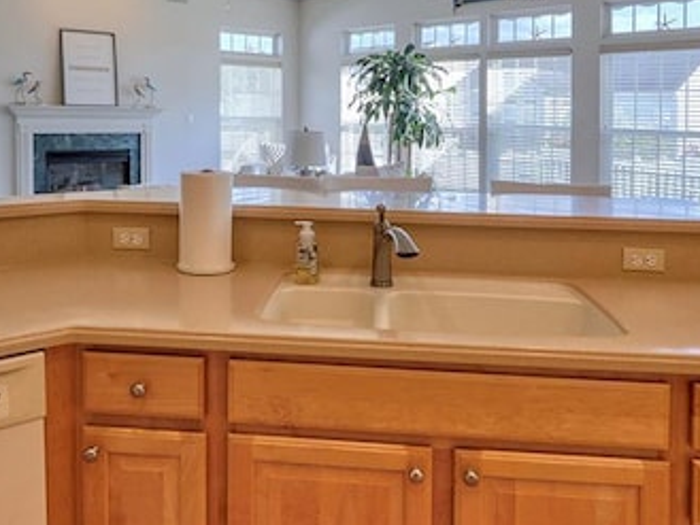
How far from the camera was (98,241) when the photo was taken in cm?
253

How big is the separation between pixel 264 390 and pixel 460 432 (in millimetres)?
395

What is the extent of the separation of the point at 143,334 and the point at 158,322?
0.21ft

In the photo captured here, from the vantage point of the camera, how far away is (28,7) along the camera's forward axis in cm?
759

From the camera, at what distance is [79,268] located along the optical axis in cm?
231

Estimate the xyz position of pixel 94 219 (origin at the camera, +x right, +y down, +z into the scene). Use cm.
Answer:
(-79, -13, 253)

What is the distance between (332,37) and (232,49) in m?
1.18

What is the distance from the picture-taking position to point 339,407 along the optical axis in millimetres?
1673

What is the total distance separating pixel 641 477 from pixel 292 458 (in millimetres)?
672

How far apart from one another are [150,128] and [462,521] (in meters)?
7.48

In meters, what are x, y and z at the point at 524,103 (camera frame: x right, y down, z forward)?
(1.66, -1.53, 8.01)

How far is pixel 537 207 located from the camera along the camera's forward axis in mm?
2517

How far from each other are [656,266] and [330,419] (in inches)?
43.4

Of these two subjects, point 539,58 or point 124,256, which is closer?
point 124,256

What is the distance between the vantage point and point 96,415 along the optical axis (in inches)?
68.4

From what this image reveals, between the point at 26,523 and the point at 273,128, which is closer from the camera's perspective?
the point at 26,523

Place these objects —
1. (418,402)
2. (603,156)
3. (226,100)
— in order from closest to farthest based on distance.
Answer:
(418,402), (603,156), (226,100)

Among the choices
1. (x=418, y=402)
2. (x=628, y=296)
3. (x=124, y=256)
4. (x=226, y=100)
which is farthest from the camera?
(x=226, y=100)

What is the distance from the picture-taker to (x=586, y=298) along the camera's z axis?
2081 millimetres

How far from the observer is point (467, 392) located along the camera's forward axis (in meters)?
1.64

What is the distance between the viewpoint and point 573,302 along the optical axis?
6.86 feet

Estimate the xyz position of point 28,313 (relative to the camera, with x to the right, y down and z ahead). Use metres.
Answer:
(-0.70, 0.11, 1.79)

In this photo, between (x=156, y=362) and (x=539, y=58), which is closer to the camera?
(x=156, y=362)
